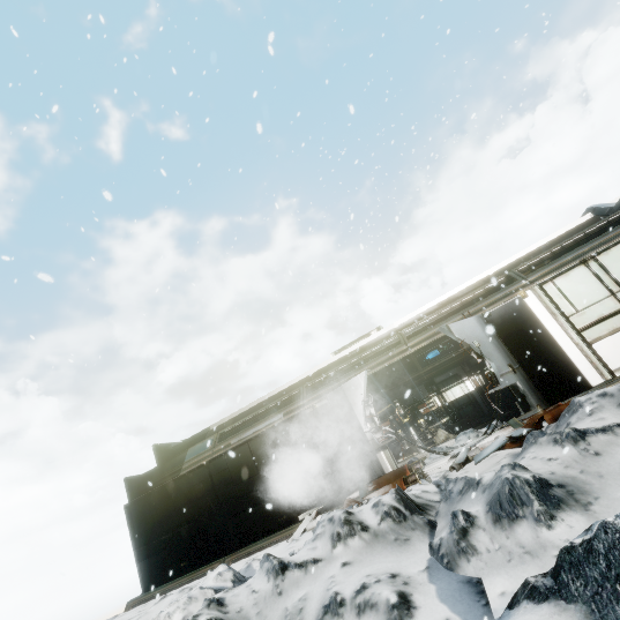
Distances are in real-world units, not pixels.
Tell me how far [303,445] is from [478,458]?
4.84 metres

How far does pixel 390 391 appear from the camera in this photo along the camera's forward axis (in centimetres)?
1724

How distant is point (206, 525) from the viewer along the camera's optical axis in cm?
1085

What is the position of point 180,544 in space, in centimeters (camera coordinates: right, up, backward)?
(-403, -731, -1095)

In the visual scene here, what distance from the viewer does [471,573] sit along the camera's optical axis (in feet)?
14.4

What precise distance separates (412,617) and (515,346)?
24.2ft

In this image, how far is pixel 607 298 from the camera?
9133mm

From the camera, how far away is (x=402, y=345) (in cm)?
1104

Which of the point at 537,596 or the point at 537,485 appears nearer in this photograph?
the point at 537,596

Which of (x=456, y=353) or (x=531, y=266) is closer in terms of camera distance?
(x=531, y=266)

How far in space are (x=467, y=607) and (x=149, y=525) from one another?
11.0 meters

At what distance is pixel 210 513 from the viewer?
35.8 ft

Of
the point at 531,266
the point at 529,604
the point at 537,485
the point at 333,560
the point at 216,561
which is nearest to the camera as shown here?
the point at 529,604

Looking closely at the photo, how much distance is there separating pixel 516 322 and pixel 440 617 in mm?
7682

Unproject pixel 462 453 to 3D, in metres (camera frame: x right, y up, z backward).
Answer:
(3.25, -3.11, -7.95)

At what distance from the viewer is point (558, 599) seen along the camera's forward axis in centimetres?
314

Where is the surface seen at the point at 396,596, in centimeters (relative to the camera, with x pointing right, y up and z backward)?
(100, -334, -419)

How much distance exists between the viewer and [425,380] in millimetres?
17529

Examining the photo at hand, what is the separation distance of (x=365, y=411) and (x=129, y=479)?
356 inches

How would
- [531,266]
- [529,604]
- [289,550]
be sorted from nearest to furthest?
1. [529,604]
2. [289,550]
3. [531,266]

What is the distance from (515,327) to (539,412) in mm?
2352

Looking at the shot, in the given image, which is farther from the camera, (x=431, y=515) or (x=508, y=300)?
(x=508, y=300)

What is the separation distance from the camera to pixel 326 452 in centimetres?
1053
